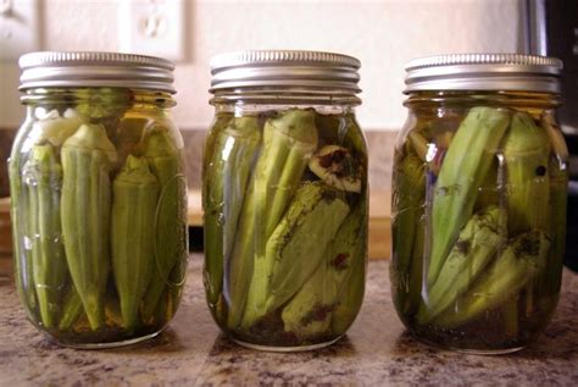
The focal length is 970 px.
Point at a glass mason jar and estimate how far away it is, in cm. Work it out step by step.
Pixel: (285, 198)
Edge pixels: (285, 51), (285, 349)
Size in pixels = 349 − 51 = 298 px
True size ≈ 13.8 cm
Distance = focal length × true size / size in pixels = 970 × 13.8 / 298 = 44.9 cm
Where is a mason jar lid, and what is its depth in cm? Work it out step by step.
Pixel: (484, 73)
Edge pixels: (406, 73), (561, 70)
Size in pixels = √((561 − 406)² + (73 − 70)²) = 155 px
True size ≈ 7.1 cm
Distance = focal length × true size / size in pixels = 970 × 7.1 / 155 = 44.4 cm
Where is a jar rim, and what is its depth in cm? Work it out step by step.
Pixel: (95, 71)
Edge pixels: (21, 68), (172, 73)
Size in pixels = √((172 − 21)² + (73 − 68)²) = 151 px
True size ≈ 6.9 cm
Distance = focal length × true size / size in pixels = 970 × 6.9 / 151 = 44.3 cm
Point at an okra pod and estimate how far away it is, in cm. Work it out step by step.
Pixel: (268, 204)
Edge pixels: (229, 326), (298, 109)
Size in pixels = √((298 − 229)² + (326 − 109)²) = 228 px
True size ≈ 10.4 cm
Distance = focal length × true size / size in pixels = 970 × 10.4 / 228 = 44.2 cm
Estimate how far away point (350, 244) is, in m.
0.456
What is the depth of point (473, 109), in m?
0.448
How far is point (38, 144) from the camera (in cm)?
44.5
